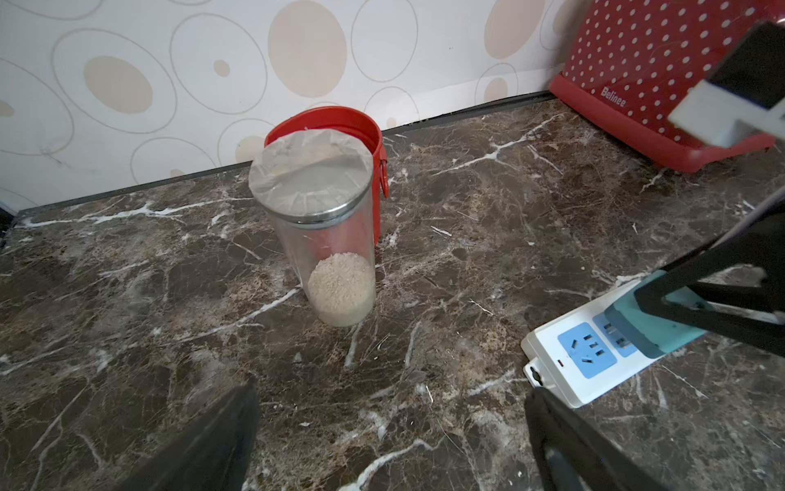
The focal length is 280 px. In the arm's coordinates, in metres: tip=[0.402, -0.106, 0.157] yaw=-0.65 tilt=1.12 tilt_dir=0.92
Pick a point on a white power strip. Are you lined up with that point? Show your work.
White power strip: pixel (568, 341)
Spot straight below the gripper: (388, 439)
Offset right in the picture ~ 0.148 m
Offset up in the picture ~ 0.061 m
Picture right, in the arm's axes = (cos(yaw), sin(yaw)) = (cos(-0.65), sin(-0.65)) = (0.796, -0.605)
Picture up, in the arm's axes = (-sin(yaw), cos(yaw)) = (0.605, 0.796)
Move = offset right * picture right + offset up * picture up = 0.148 * (0.796, -0.605) + 0.061 * (0.605, 0.796) = (0.155, -0.041) m
Goal = tip + move = (0.402, -0.106) + (0.155, -0.041) = (0.557, -0.147) m
Length of the move = sqrt(0.155**2 + (-0.041)**2) = 0.160 m
Lined up (within 0.02 m)? 0.160 >= 0.02, so no
